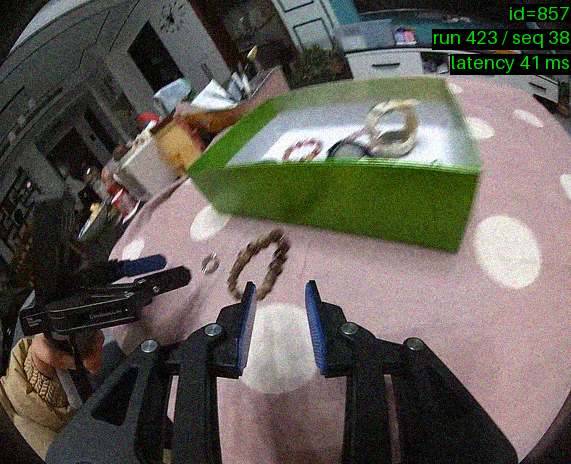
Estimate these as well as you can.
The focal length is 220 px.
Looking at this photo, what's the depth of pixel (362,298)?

14.0 centimetres

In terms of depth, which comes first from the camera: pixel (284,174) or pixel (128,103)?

Pixel (284,174)

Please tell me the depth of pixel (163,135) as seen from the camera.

36.7 centimetres

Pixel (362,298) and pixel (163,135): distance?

44.4 centimetres

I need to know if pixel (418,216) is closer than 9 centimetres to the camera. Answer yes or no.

No

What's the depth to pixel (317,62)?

148.1 centimetres

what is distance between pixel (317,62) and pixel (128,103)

325.1 centimetres

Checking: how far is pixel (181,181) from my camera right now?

41.6 centimetres

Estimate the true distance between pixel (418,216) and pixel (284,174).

9.7 centimetres

